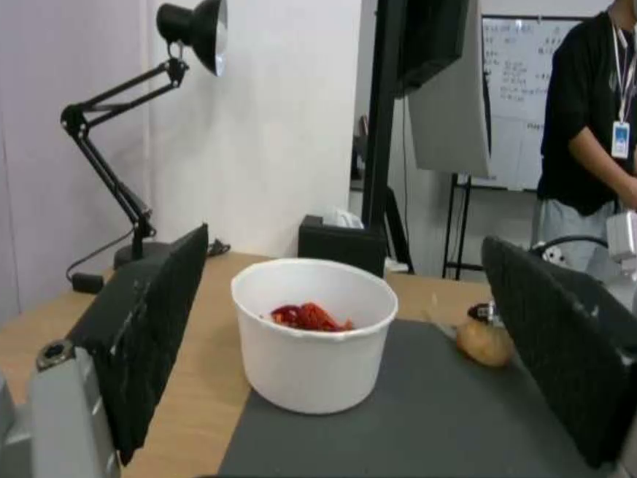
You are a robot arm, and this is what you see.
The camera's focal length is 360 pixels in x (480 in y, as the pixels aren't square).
What's the distance from my viewpoint to the bowl located at (314, 355) (cm)?
That's 40.0 centimeters.
What's the distance from my viewpoint to the ball located at (485, 342) (cm)?
That's 53.6 centimeters.
What's the distance from my viewpoint to the point at (26, 301) (cm)?
That's 103.7 centimeters.
What's the distance from my viewpoint to the point at (298, 423) (cm)?
That's 41.7 centimeters.
